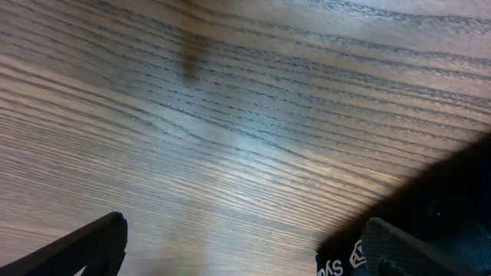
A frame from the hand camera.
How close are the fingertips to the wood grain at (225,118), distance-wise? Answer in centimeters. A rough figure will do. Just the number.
6
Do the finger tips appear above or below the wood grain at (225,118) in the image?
below
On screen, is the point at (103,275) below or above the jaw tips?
below
